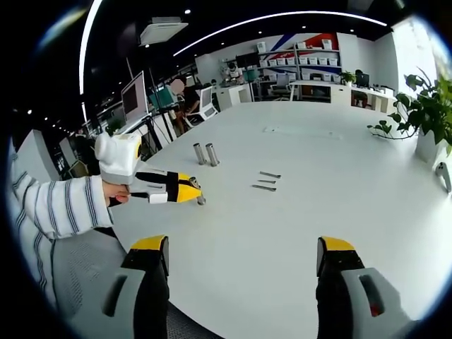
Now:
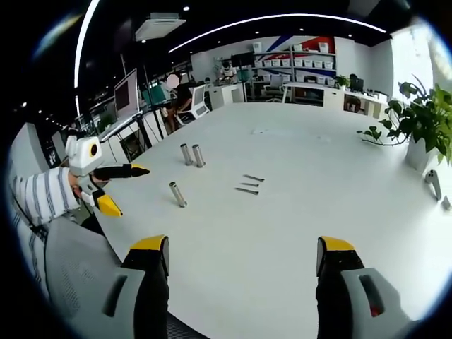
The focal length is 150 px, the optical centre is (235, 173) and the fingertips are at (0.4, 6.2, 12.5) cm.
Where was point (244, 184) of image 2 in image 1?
[261, 181]
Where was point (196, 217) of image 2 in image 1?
[213, 216]
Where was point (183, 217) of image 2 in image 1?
[201, 215]
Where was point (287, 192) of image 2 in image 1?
[303, 188]
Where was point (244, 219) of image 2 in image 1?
[263, 216]
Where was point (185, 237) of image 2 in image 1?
[201, 235]
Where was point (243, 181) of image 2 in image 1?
[259, 178]
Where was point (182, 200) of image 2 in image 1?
[201, 197]
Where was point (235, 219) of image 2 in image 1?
[254, 216]
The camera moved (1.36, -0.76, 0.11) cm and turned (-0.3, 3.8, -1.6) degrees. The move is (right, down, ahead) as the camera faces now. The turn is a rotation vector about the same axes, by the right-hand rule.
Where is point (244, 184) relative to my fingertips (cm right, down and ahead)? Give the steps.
Match in image 1: (261, 181)
Lens distortion: small
With the camera's turn undone = (261, 181) rotated by (0.3, -3.8, 1.6) degrees = (251, 181)
Disparity in x = 251 − 244 = 7 px, too small to triangulate
Depth ≈ 33.4 cm
Right of the camera ≈ 2.2 cm
Down from the camera ≈ 2.5 cm
From the fingertips = (right, down, depth) − fingertips = (2.2, 2.5, 33.4) − (0.4, 6.2, 12.5) = (1.8, -3.7, 20.9) cm
Would the fingertips close on that exact spot? no
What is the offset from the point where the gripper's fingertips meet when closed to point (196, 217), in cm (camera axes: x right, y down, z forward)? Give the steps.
Match in image 1: (213, 216)
Lens distortion: small
With the camera's turn undone = (213, 216) rotated by (0.3, -3.8, 1.6) degrees = (202, 215)
Disparity in x = 202 − 196 = 6 px, too small to triangulate
Depth ≈ 27.7 cm
Right of the camera ≈ -7.5 cm
Down from the camera ≈ 8.7 cm
From the fingertips = (right, down, depth) − fingertips = (-7.5, 8.7, 27.7) − (0.4, 6.2, 12.5) = (-7.9, 2.5, 15.2) cm
Would the fingertips close on that exact spot? no
